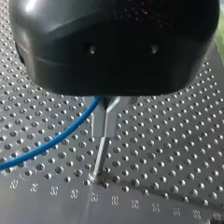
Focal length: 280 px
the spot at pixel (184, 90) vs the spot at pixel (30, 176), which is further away spot at pixel (184, 90)
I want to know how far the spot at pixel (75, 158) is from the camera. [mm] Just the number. 304
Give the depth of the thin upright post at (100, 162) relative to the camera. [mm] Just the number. 275
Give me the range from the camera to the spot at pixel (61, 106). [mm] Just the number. 364
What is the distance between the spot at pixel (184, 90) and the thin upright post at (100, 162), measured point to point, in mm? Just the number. 220
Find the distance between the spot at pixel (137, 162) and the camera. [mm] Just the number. 318
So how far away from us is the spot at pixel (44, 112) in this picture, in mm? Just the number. 350
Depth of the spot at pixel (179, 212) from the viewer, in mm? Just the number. 280
